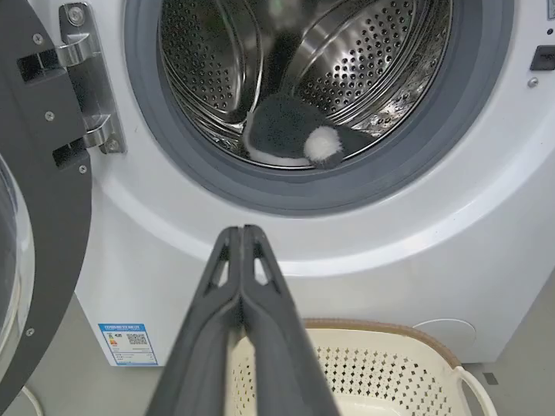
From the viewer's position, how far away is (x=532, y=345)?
0.659 metres

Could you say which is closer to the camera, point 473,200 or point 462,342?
point 473,200

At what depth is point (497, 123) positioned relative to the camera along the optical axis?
385mm

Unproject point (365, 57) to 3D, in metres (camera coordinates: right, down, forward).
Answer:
(0.149, -0.260, 0.664)

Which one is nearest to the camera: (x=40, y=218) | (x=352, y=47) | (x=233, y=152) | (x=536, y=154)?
(x=40, y=218)

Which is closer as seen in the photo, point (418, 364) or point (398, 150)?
point (398, 150)

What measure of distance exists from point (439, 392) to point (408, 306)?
4.29 inches

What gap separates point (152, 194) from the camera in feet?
1.359

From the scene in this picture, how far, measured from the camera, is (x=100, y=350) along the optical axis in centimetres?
62.9

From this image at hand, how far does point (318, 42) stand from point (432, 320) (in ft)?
1.600

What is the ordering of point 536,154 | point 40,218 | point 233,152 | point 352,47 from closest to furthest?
point 40,218
point 536,154
point 233,152
point 352,47

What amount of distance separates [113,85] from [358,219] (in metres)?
0.297

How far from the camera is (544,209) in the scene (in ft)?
1.388

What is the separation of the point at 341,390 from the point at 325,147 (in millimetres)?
362

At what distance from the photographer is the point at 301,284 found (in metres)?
0.477

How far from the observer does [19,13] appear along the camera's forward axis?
242 millimetres

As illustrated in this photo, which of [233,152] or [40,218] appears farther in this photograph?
[233,152]

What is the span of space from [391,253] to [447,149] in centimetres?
13.4

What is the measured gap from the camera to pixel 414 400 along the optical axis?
1.750 feet

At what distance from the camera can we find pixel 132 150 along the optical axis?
38.1cm

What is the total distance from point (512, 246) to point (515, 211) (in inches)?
2.10

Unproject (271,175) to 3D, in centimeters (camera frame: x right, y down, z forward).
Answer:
(-1.0, -4.2, 48.2)

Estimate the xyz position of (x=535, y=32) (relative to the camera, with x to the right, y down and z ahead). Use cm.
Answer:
(21.9, -15.0, 33.6)
